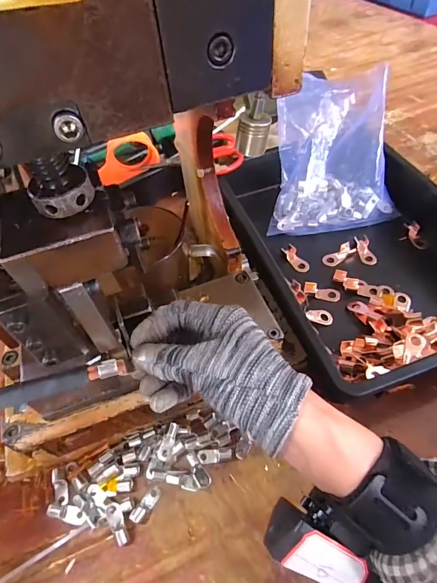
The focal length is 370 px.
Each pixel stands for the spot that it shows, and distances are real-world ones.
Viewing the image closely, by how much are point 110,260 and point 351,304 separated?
12.45 inches

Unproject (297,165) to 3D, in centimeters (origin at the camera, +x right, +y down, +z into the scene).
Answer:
(11.3, -17.9, 52.0)

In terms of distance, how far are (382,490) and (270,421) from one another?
6.9 centimetres

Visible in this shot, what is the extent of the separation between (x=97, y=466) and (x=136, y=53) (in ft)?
1.077

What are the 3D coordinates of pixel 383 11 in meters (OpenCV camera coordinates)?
(0.456, -0.770, 1.010)

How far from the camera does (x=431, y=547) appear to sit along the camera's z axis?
0.190 meters

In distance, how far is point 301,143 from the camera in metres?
0.527

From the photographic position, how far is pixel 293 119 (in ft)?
1.699

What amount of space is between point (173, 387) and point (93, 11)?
207 mm

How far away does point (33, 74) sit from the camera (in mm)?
129

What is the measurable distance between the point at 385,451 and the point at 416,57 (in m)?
0.945

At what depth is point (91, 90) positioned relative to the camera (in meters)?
0.139

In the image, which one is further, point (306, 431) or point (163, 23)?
point (306, 431)

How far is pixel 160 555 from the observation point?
298 millimetres

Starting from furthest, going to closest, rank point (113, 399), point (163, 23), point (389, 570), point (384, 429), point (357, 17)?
point (357, 17), point (384, 429), point (113, 399), point (389, 570), point (163, 23)

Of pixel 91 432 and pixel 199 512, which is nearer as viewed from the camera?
pixel 199 512

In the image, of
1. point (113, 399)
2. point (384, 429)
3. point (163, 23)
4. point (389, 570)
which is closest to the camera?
point (163, 23)

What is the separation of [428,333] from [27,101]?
1.330 ft

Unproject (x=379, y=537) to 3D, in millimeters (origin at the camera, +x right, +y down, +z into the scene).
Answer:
(87, 134, 199)

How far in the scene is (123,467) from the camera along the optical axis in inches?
13.20

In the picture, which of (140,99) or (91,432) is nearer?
(140,99)

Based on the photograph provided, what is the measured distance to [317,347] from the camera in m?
0.335

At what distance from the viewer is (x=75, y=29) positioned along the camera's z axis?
12.3 centimetres
